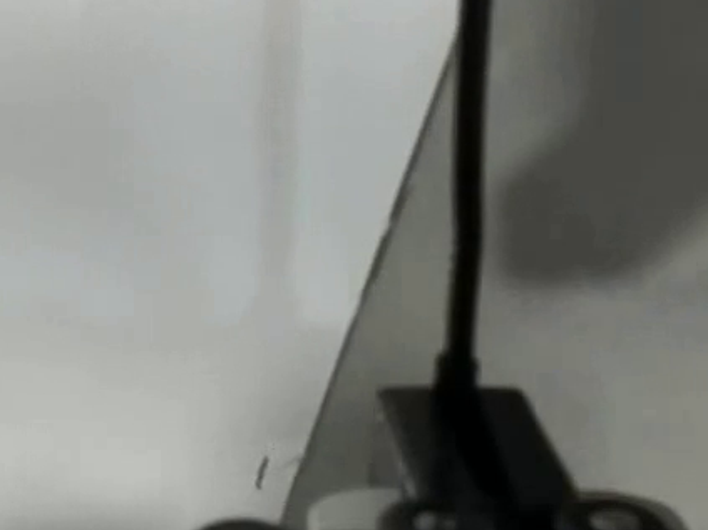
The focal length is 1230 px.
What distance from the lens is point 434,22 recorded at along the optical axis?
17.0cm

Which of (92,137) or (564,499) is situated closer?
(564,499)

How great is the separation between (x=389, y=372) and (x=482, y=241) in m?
0.027

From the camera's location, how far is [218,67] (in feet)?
0.559

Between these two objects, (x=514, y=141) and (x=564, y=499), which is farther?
(x=514, y=141)

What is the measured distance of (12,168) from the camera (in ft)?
0.574

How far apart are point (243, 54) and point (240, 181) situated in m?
0.019

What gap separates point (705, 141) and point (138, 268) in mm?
86

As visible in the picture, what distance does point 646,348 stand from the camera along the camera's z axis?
8.08 inches

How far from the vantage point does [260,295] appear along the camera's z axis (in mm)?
190

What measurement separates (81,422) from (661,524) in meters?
0.104

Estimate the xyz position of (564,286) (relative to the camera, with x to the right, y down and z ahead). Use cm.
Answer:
(3.3, 0.4, 19.7)

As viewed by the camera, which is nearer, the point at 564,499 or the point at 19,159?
the point at 564,499

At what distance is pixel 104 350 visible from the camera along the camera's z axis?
0.633ft

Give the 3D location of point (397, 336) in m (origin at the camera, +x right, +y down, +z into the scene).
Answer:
(0.007, 0.012, 0.198)

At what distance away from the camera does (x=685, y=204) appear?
192 millimetres

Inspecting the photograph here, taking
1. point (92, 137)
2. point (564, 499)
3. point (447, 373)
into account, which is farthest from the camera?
point (447, 373)

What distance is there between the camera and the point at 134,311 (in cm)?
19.0

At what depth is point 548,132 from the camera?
183 mm

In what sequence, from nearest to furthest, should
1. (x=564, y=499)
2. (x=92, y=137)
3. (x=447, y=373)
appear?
(x=564, y=499), (x=92, y=137), (x=447, y=373)

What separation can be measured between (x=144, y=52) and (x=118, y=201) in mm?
24

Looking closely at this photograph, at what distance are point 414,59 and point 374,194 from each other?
21 millimetres

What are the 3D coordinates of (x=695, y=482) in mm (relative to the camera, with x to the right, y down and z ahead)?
(60, 39, 222)
